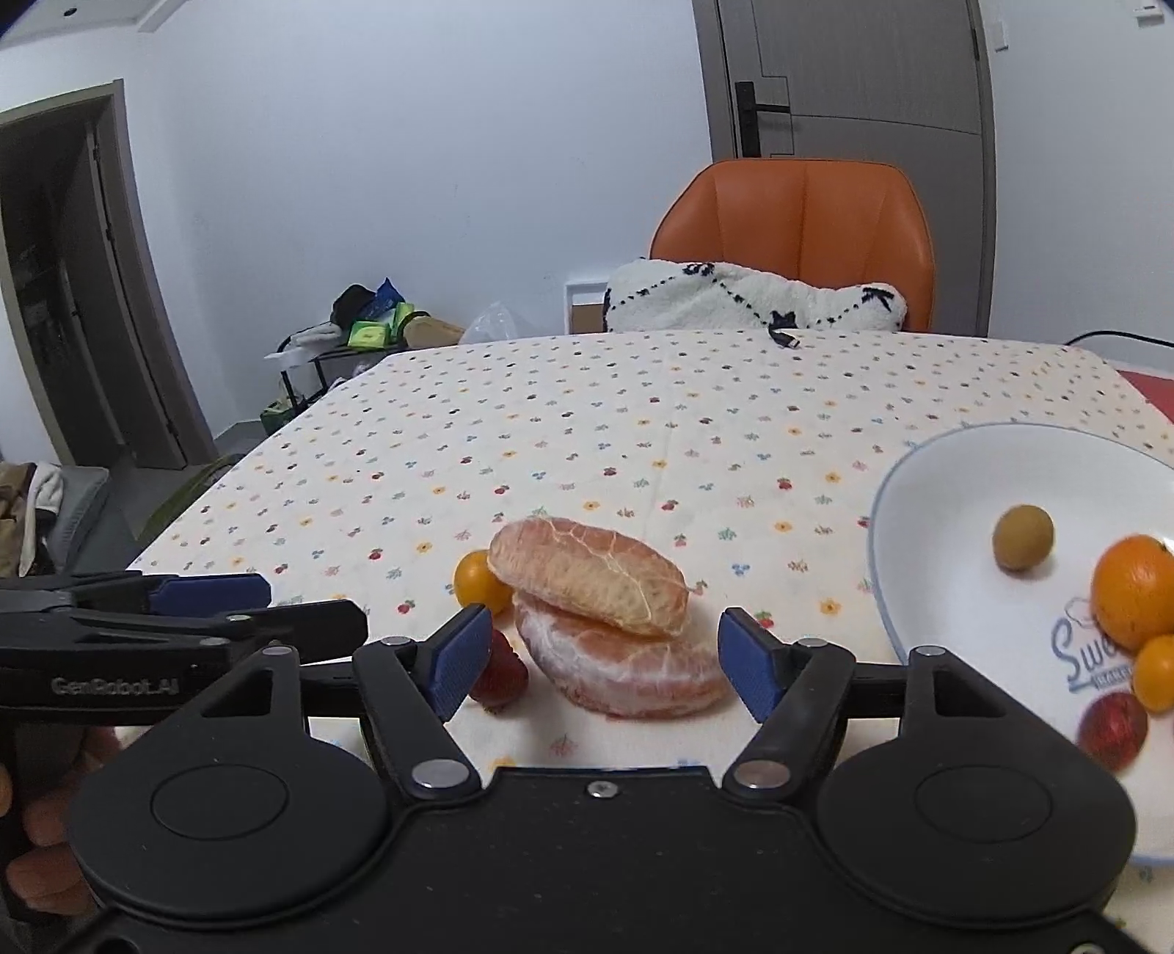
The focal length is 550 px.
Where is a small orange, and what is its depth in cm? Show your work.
Position in the image: (475, 584)
Opposite edges: (461, 559), (496, 614)
Apparent span = sqrt((496 - 461)^2 + (614 - 559)^2) = 65 px
Actual span ≈ 2.5 cm
Distance = focal length * actual span / apparent span = 550 * 2.5 / 65 = 21.2 cm
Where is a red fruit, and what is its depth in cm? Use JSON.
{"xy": [503, 680], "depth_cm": 16.0}
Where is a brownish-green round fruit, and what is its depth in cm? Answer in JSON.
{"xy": [1025, 534], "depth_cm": 16.2}
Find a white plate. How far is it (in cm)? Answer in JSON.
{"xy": [1029, 634], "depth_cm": 14.7}
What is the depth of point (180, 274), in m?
1.877
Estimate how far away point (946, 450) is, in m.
0.195
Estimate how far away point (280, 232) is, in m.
1.748
